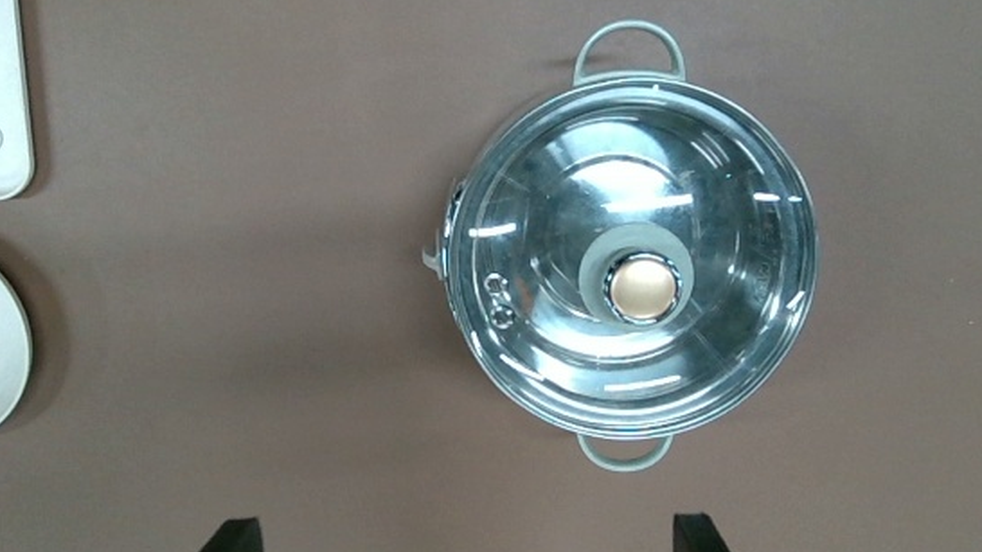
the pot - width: 0.248 metres
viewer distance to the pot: 0.412 metres
